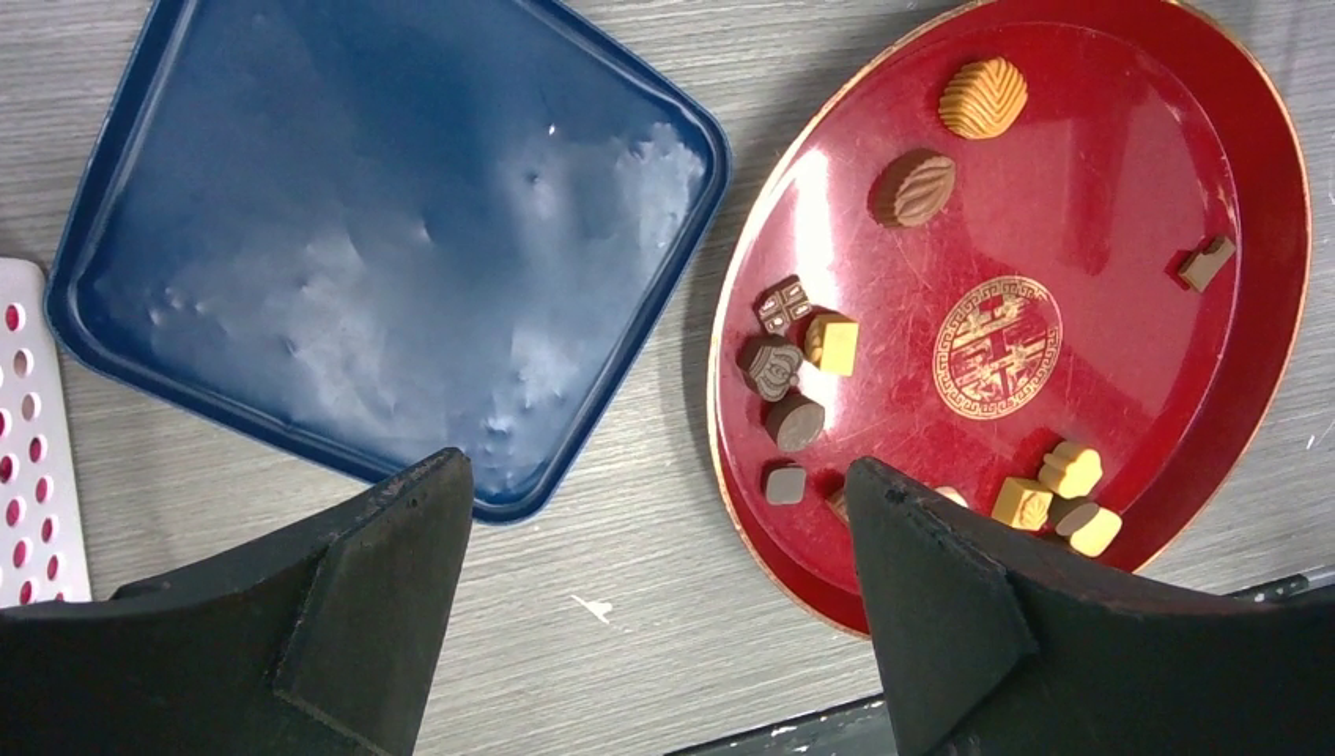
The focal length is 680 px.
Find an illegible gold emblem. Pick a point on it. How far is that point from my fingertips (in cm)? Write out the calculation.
Where the fingertips would meet: at (655, 464), depth ≈ 14.9 cm
Illegible gold emblem: at (998, 339), depth ≈ 32.2 cm
Ahead = object depth − fingertip depth = 32.2 − 14.9 = 17.3 cm
Right of the fingertips ≈ 16.0 cm
Down from the fingertips ≈ -3.8 cm
Distance = √(ahead² + right² + down²) = √(17.3² + 16.0² + (-3.8)²) = 23.9 cm
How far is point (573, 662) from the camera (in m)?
0.330
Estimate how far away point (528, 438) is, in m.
0.287
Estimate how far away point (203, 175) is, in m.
0.231
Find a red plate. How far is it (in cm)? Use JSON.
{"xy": [1142, 164], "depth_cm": 31.1}
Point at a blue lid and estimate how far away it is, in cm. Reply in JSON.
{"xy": [400, 192], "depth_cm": 24.7}
